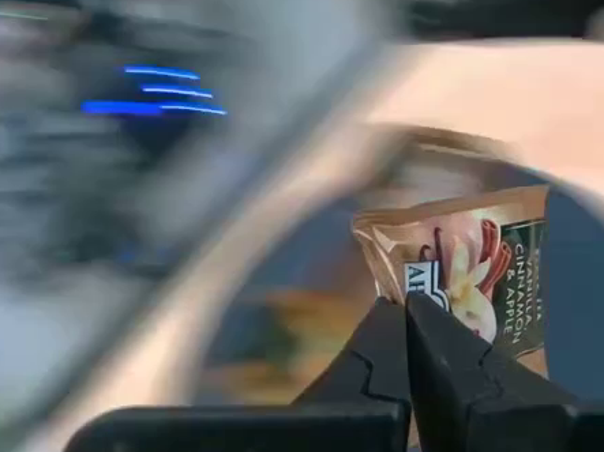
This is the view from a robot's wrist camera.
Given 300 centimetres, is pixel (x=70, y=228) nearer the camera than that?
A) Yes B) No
A
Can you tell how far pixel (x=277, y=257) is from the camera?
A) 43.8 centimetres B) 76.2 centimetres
A
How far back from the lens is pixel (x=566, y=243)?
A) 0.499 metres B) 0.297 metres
B
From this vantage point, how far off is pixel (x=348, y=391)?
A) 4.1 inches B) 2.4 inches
B
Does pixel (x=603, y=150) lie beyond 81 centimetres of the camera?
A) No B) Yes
A
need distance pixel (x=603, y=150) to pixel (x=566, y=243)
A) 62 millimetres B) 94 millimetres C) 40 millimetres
B
